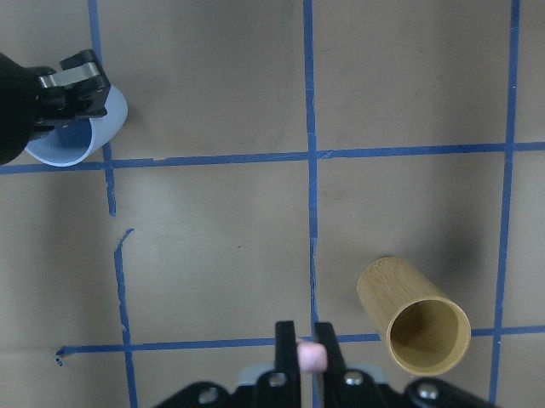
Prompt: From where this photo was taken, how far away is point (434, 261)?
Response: About 49.7 centimeters

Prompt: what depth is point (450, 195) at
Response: About 48.3 centimeters

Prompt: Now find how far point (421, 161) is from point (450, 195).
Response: About 5.6 centimeters

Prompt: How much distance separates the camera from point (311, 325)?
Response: About 51.0 centimeters

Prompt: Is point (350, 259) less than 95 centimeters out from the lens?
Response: Yep

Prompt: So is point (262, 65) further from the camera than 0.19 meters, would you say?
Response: Yep

